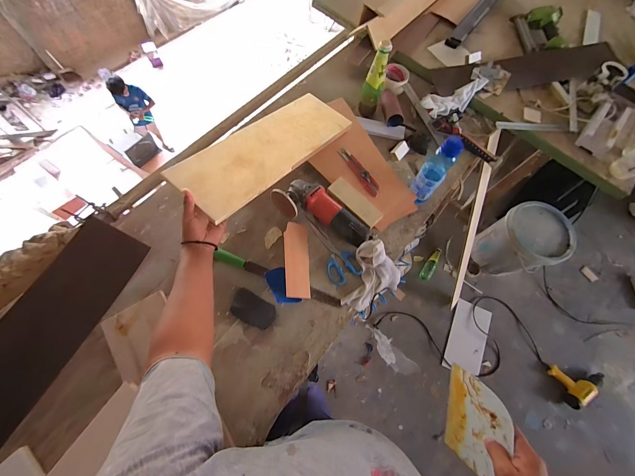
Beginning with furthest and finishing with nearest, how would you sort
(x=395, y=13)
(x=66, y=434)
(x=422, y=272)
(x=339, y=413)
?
(x=422, y=272)
(x=339, y=413)
(x=395, y=13)
(x=66, y=434)

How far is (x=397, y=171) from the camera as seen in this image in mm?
820

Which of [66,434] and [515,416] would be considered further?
[515,416]

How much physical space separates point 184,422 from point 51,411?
0.52 m

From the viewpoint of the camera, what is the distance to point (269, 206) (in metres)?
0.73

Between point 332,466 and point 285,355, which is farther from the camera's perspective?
point 285,355

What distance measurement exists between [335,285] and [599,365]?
1.77 metres

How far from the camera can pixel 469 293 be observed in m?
1.54

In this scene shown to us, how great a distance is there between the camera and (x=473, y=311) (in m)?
1.51

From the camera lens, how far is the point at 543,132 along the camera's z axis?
852 millimetres

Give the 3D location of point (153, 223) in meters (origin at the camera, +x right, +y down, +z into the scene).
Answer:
(-0.421, -0.038, 0.703)

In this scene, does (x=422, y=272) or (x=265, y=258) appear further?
(x=422, y=272)

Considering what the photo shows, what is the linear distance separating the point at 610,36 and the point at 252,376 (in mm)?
1706

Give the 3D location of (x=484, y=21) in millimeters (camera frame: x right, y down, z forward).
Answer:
(604, -783, 996)

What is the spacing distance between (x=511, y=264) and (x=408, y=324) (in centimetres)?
58.4

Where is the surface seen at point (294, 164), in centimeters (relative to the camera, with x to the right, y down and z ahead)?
(-5.5, -17.4, 65.2)

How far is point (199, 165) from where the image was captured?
1.908ft

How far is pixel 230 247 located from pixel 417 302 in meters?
1.17

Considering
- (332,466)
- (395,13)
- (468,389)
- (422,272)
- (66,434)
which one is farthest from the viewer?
(422,272)

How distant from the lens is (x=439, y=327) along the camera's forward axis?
1457mm

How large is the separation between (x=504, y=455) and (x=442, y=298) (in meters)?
1.15

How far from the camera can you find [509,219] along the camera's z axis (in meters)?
1.31

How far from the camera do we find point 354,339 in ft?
4.64
